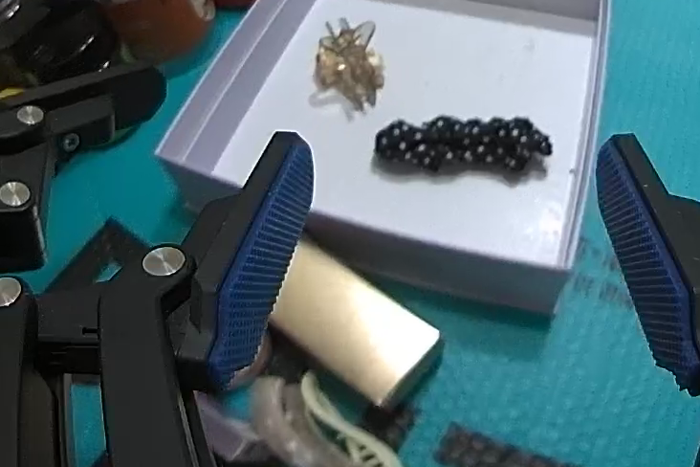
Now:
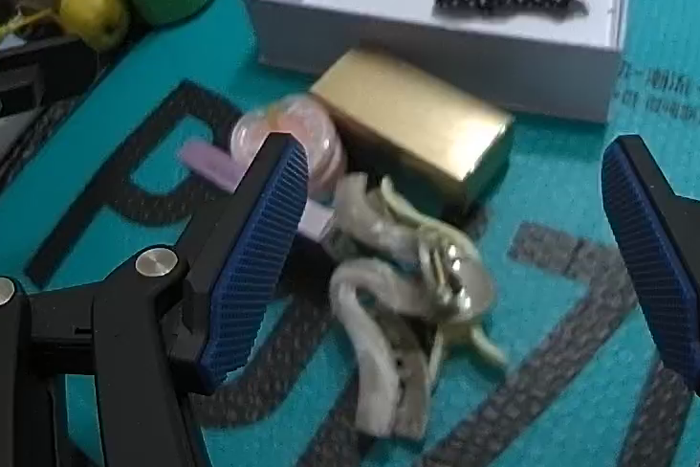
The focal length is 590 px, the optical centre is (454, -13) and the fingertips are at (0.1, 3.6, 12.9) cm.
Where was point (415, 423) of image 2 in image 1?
out of view
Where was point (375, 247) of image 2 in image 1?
[289, 465]
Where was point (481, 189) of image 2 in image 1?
[408, 390]
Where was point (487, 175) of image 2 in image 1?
[415, 378]
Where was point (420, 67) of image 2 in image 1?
[345, 261]
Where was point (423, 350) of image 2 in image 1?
out of view
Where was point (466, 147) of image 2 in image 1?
[390, 357]
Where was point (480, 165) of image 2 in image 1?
[406, 374]
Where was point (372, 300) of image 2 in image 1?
out of view
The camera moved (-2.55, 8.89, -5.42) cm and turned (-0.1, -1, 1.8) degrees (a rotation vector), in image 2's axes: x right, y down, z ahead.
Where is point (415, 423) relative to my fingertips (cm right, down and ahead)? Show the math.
Match in image 1: out of view, so can't triangulate
Estimated depth ~ 18.9 cm
Right of the camera ~ -1.6 cm
Down from the camera ~ 17.5 cm
From the fingertips = (right, down, depth) - fingertips = (-1.6, 17.5, 18.9) - (0.1, 3.6, 12.9) = (-1.7, 13.9, 6.0) cm
Would closing now pinch that exact spot? no
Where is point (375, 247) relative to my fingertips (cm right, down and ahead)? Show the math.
Match in image 1: (289, 465)
Lens distortion: too large to triangulate
Estimated depth ~ 23.5 cm
Right of the camera ~ -3.4 cm
Down from the camera ~ 11.2 cm
From the fingertips = (right, down, depth) - fingertips = (-3.4, 11.2, 23.5) - (0.1, 3.6, 12.9) = (-3.5, 7.6, 10.6) cm
Would closing now pinch that exact spot? no
